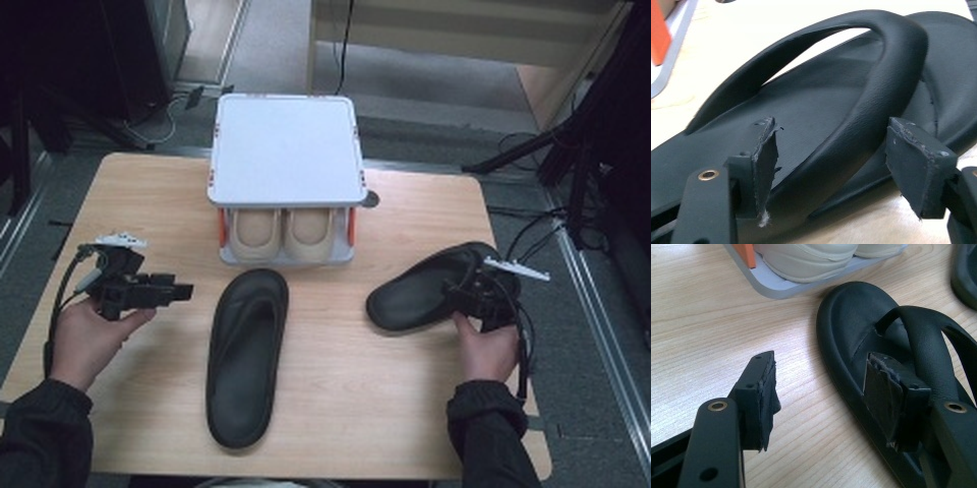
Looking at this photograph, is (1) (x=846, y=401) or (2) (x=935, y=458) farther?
(1) (x=846, y=401)

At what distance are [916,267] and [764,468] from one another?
31.8 centimetres

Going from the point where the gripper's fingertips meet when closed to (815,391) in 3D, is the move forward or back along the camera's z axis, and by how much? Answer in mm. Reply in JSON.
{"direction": "forward", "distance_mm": 70}

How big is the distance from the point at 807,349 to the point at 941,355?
10.2cm

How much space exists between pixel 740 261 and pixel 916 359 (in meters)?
0.170

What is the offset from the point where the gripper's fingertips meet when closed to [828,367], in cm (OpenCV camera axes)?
(1.0, -0.1, 7.2)

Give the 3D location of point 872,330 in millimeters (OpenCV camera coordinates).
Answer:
(54, -33, 211)

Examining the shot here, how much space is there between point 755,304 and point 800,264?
5.1cm

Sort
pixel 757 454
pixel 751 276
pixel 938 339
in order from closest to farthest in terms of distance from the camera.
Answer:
pixel 757 454
pixel 938 339
pixel 751 276

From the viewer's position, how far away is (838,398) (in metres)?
0.187

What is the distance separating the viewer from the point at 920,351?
16.6cm

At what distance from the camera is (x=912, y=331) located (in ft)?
0.565

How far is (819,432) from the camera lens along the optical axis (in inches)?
6.69

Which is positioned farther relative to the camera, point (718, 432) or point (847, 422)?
point (847, 422)

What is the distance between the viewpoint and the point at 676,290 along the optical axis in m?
0.169

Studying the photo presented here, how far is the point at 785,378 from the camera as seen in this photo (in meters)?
0.176

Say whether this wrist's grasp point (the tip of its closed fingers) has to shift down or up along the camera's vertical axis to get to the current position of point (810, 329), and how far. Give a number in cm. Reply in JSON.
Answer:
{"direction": "up", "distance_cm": 3.6}

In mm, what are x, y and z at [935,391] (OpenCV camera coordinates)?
(85, 17, 160)

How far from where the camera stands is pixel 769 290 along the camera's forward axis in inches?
7.56

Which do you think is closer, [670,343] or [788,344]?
[670,343]

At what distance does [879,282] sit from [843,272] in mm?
53

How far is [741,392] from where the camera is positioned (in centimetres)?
7.4

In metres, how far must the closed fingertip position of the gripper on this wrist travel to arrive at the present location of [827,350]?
0.073

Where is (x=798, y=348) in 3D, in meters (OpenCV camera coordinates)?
(-0.014, -0.015, 0.192)

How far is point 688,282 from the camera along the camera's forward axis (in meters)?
0.176

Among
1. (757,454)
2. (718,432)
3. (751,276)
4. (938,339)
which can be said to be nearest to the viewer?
(718,432)

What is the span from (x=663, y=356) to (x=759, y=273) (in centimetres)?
10.5
